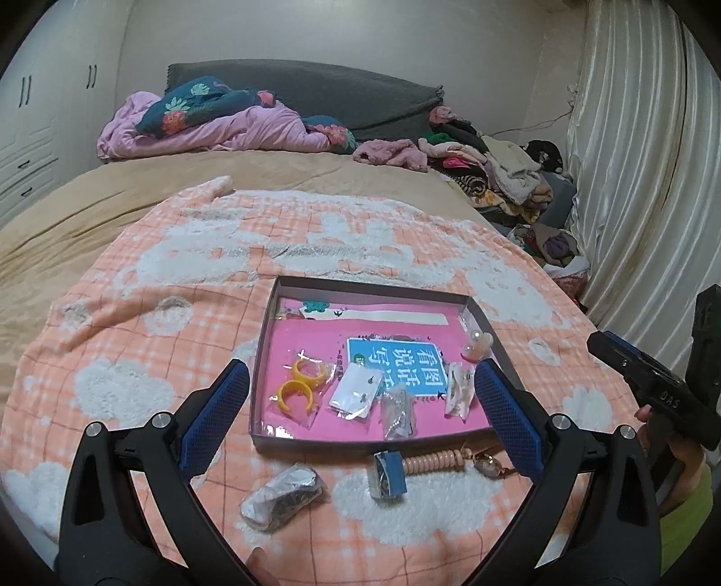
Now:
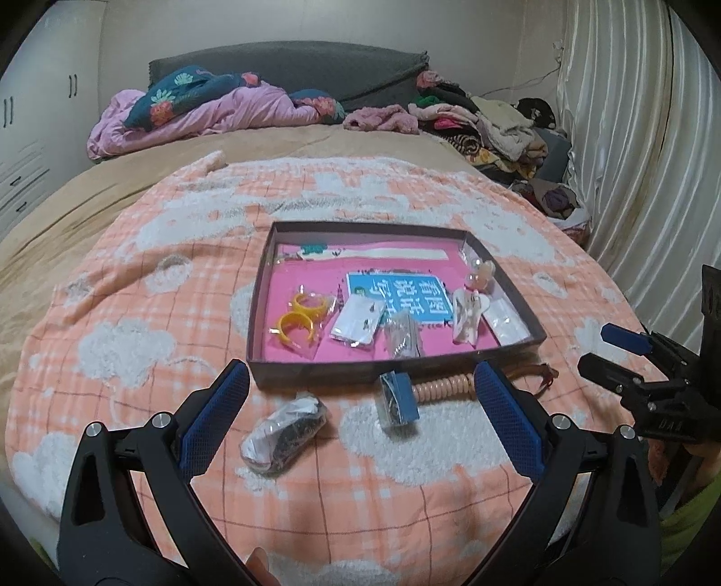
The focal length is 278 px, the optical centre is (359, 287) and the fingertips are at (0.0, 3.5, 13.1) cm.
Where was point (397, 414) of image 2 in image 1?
[387, 489]
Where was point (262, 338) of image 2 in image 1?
[262, 402]
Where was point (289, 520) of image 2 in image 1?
[283, 569]
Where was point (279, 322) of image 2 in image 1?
[280, 390]
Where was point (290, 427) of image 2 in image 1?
[288, 495]
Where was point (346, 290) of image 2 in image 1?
[346, 357]
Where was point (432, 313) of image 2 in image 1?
[428, 385]
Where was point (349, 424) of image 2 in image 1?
[341, 491]
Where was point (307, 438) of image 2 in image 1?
[303, 504]
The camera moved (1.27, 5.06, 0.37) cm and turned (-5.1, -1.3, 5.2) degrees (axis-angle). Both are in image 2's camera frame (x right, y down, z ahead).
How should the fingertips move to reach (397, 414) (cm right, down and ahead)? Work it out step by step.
Same point in image 1: (387, 489)
Lens distortion: too large to triangulate
Depth by eye ~ 19.9 cm
Right of the camera ~ 3.0 cm
Down from the camera ~ 9.9 cm
From the fingertips = (right, down, depth) - fingertips = (3.0, 9.9, 19.9) - (0.0, 3.5, 13.1) = (3.0, 6.4, 6.8) cm
Would the fingertips close on that exact spot? no
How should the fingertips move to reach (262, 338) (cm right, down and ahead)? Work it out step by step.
Same point in image 1: (262, 402)
Lens distortion: too large to triangulate
Depth by eye ~ 25.8 cm
Right of the camera ~ -9.5 cm
Down from the camera ~ 5.0 cm
From the fingertips = (right, down, depth) - fingertips = (-9.5, 5.0, 25.8) - (0.0, 3.5, 13.1) = (-9.5, 1.5, 12.7) cm
Would the fingertips close on that exact spot? no
